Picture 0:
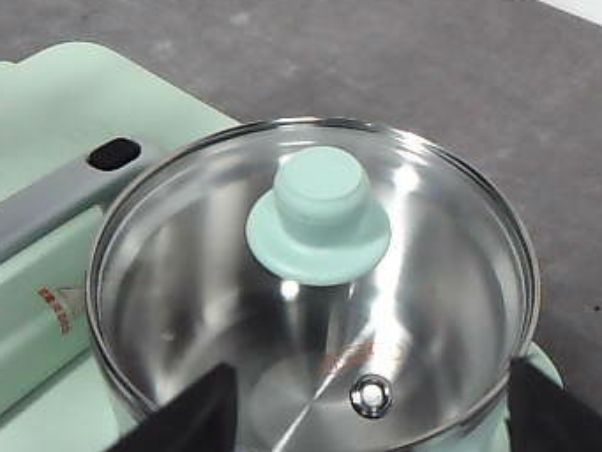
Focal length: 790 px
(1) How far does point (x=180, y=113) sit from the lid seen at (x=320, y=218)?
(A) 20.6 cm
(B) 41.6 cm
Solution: A
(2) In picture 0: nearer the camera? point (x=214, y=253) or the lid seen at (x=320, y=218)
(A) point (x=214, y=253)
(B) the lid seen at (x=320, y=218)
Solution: B
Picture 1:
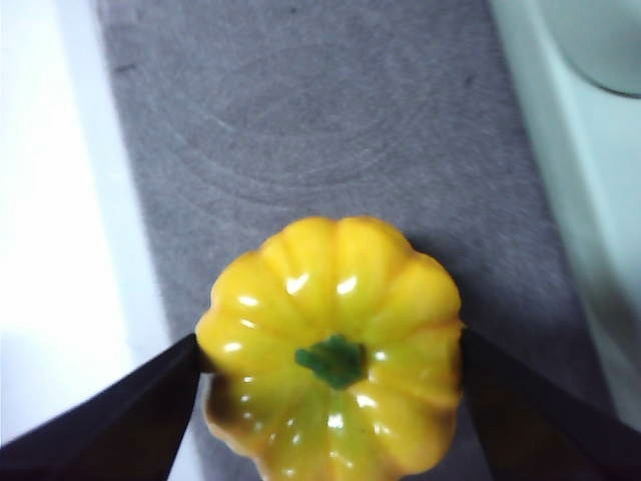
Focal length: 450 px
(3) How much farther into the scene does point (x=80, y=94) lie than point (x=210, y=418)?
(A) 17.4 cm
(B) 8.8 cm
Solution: B
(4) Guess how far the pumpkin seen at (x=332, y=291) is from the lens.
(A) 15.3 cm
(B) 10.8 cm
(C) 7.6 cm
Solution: B
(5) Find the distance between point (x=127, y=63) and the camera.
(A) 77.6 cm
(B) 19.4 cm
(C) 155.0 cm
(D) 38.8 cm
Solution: B
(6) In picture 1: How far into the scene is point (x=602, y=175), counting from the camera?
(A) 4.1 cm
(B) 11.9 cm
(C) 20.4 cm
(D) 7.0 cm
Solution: B
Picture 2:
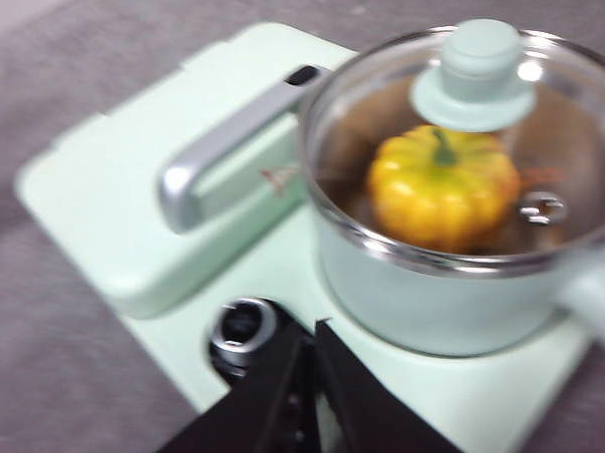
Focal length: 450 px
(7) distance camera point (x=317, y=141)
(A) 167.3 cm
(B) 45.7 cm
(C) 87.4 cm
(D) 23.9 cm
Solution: D
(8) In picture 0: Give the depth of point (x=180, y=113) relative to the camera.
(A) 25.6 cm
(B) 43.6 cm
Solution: B
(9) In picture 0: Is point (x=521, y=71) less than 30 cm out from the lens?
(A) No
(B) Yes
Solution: A
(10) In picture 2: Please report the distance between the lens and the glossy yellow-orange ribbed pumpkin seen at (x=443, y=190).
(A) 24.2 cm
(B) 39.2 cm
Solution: A
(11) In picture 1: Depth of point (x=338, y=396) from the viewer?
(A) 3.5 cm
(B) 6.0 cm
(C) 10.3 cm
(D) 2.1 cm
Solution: C
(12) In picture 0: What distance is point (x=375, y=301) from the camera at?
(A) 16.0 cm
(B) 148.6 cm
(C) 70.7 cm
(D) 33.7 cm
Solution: D
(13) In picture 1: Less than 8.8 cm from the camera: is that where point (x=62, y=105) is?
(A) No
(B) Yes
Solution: A
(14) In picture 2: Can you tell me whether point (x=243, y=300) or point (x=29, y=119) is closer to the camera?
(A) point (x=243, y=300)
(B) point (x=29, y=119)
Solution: A
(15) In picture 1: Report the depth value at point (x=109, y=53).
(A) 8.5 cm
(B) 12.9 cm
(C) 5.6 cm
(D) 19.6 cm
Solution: D
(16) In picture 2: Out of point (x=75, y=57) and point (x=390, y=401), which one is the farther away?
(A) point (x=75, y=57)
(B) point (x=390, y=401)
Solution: A
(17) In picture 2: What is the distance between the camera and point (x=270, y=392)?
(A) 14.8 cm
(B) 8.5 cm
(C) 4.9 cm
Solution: B
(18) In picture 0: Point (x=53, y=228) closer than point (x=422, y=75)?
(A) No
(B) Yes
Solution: B
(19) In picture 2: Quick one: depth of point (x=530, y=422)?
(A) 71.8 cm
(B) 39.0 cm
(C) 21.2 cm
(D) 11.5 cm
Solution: C
